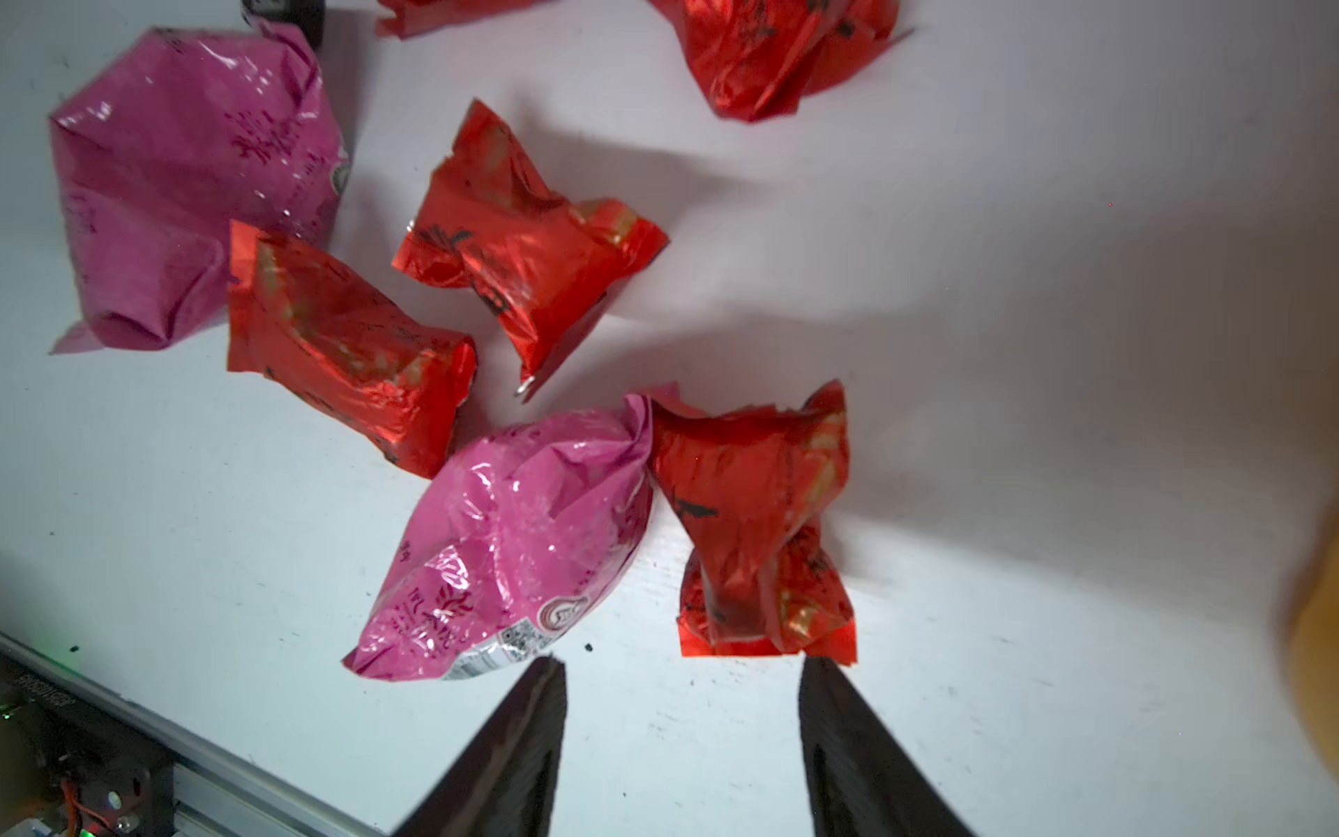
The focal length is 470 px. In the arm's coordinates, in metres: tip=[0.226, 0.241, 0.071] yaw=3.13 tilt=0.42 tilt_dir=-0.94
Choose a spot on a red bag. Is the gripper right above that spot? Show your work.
Red bag: at (760, 522)
Spot straight below the gripper: (723, 549)
Error right in the picture ~ 0.015 m
Error up in the picture ~ 0.026 m
Picture right, in the arm's axes = (cos(yaw), sin(yaw)) = (cos(3.13), sin(3.13)) = (-1.000, 0.012)
Picture up, in the arm's axes = (-sin(yaw), cos(yaw)) = (-0.012, -1.000)
Move = error right * picture right + error up * picture up = 0.015 * (-1.000, 0.012) + 0.026 * (-0.012, -1.000) = (-0.015, -0.026) m
Goal = tip + move = (0.226, 0.241) + (-0.015, -0.026) = (0.211, 0.215) m
Length of the move = sqrt((-0.015)**2 + (-0.026)**2) = 0.030 m
Lined up (within 0.02 m)? 0.030 >= 0.02, so no
